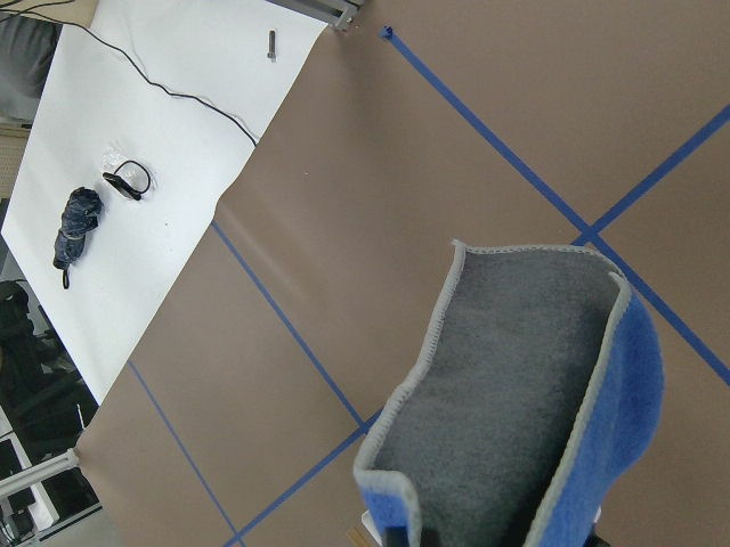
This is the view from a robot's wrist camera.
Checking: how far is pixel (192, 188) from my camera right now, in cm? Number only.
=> 101.6
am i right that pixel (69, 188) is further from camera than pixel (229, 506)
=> Yes
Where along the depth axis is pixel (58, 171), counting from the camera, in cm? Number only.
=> 129.1
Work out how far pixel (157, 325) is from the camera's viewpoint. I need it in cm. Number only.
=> 97.8
